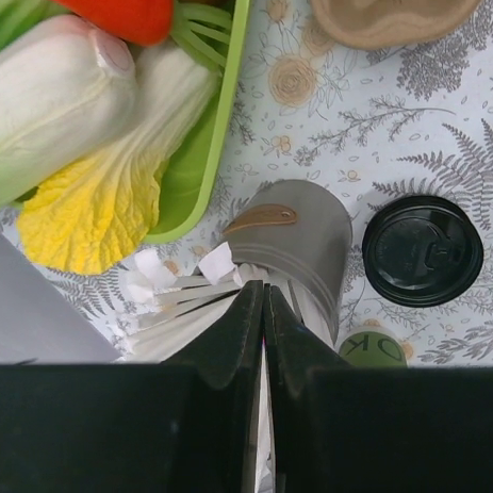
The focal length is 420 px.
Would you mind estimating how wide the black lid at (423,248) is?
I'd put it at 9.1 cm.
